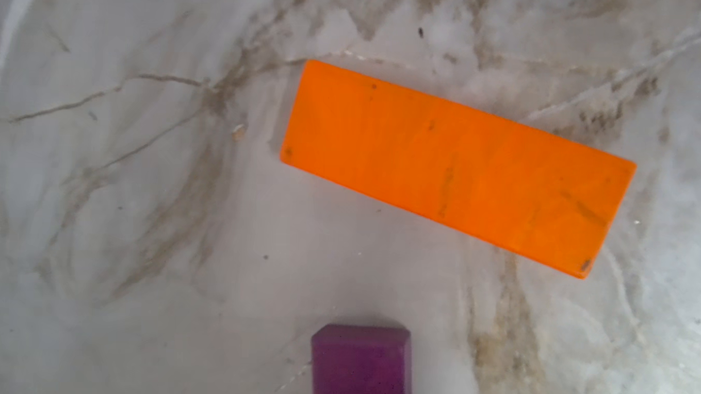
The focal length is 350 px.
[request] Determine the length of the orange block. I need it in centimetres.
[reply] 8.2 cm.
